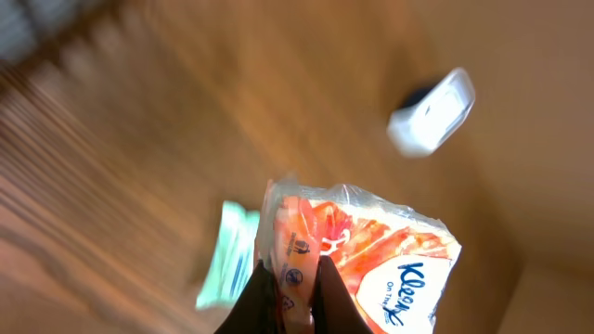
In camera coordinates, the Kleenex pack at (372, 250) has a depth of 10.2 centimetres.
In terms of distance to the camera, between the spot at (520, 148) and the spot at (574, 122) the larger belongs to the spot at (520, 148).
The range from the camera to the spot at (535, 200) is 73.4 centimetres.
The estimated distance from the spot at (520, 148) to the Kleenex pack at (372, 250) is 70.8 centimetres.
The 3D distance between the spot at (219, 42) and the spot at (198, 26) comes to 2.9 centimetres.
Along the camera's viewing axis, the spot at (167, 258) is 36.0 centimetres out.
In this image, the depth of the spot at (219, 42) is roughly 37.0 centimetres.
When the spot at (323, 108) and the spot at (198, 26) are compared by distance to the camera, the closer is the spot at (198, 26).
